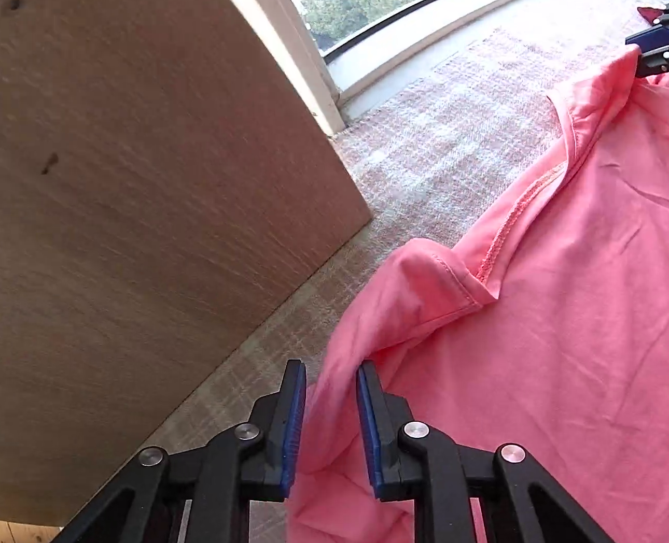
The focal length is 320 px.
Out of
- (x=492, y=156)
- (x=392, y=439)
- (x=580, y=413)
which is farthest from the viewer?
(x=492, y=156)

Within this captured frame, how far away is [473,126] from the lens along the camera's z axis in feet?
0.671

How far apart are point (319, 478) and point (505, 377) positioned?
4.16 inches

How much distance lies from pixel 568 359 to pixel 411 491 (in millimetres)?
128

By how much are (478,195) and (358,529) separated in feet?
0.678

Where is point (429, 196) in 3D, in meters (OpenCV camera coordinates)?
(0.062, -0.049, 0.199)

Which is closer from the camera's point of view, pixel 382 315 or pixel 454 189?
pixel 382 315

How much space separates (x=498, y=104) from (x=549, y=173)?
0.264 feet

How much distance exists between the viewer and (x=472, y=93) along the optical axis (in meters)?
0.215

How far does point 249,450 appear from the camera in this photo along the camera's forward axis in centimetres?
6.8

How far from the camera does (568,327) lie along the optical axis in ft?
0.454

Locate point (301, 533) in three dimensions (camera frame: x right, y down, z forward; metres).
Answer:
(-0.017, 0.137, 0.125)

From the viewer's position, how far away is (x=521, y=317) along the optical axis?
14.4cm

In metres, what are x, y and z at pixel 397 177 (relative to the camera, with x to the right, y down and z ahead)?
(0.044, -0.065, 0.211)

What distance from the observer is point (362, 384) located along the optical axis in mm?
101

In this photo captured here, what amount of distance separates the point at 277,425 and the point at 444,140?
212 millimetres

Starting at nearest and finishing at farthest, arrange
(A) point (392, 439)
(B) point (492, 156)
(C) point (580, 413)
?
(A) point (392, 439)
(C) point (580, 413)
(B) point (492, 156)

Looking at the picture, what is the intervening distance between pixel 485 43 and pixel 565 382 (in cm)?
30.6

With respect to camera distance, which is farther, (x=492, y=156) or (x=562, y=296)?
(x=492, y=156)

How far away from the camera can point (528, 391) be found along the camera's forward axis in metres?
0.129

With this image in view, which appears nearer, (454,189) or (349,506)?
(349,506)

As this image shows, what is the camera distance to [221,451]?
2.56 inches

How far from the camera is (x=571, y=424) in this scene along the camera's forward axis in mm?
119
